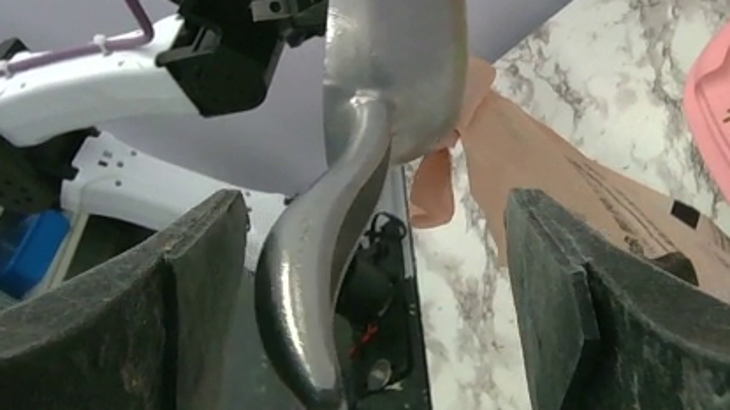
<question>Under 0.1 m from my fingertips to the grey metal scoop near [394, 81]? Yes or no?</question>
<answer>Yes.</answer>
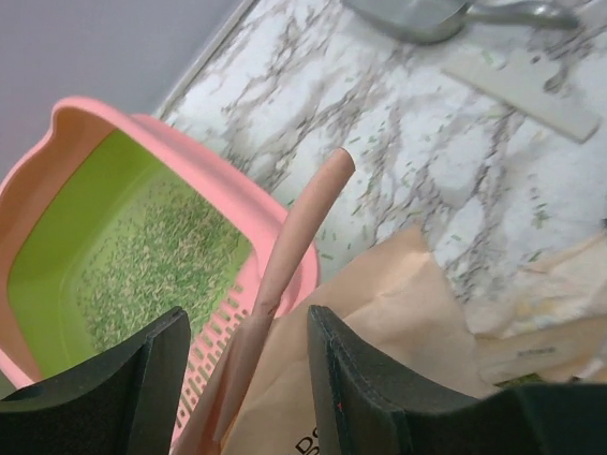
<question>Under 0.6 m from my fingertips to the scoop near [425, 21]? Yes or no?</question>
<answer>Yes.</answer>
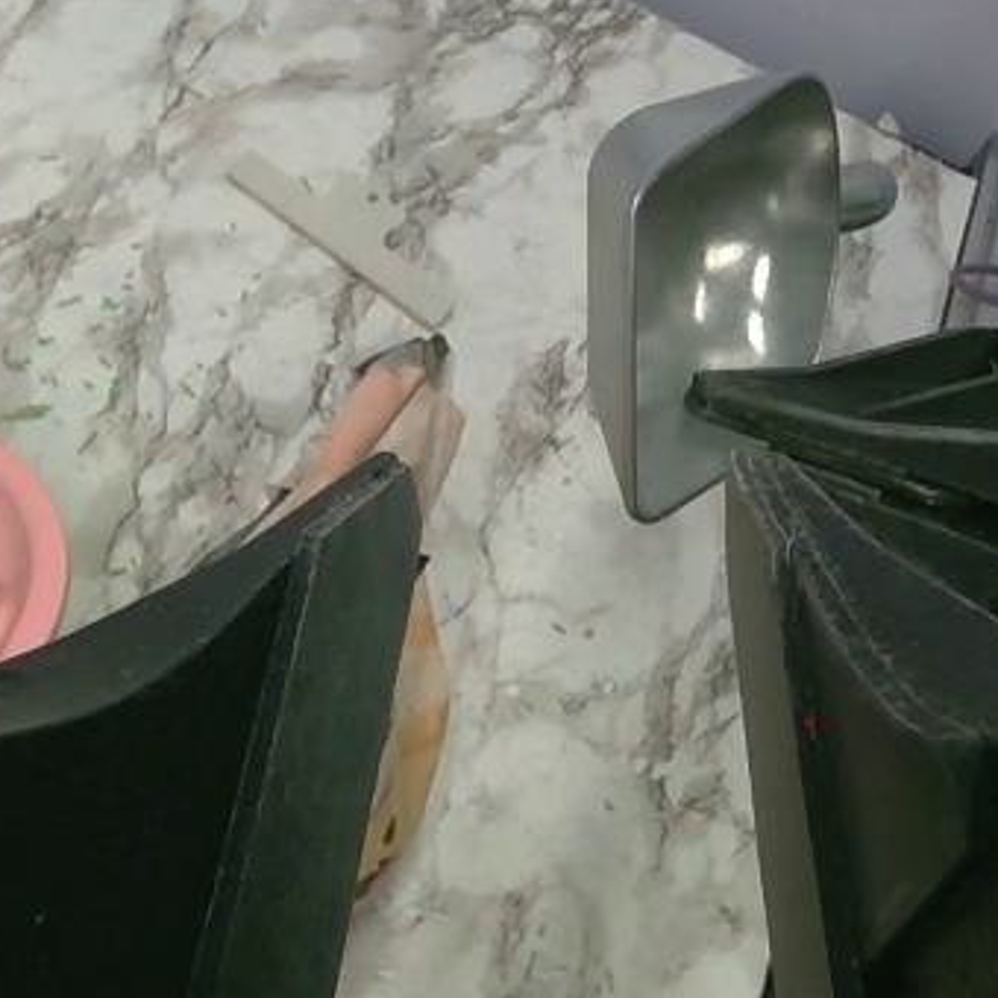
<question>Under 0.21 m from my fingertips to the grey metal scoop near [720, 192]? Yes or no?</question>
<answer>Yes.</answer>
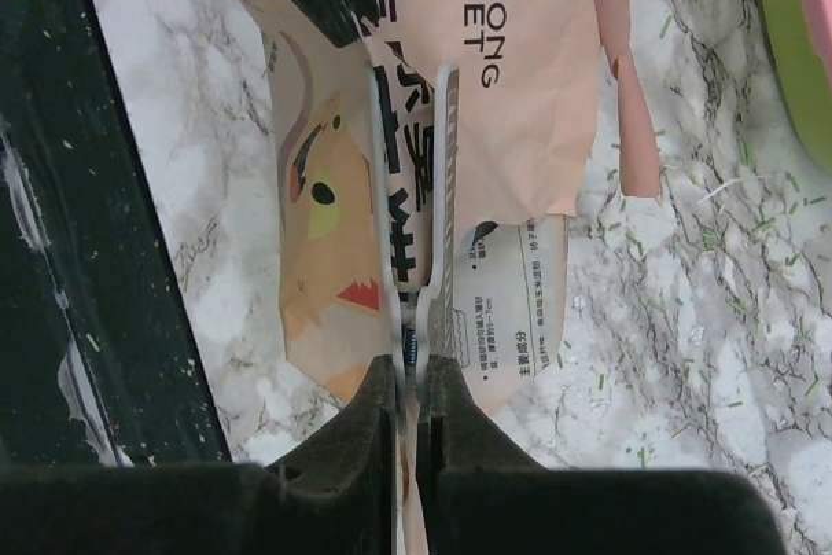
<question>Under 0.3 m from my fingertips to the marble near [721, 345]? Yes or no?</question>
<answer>Yes.</answer>
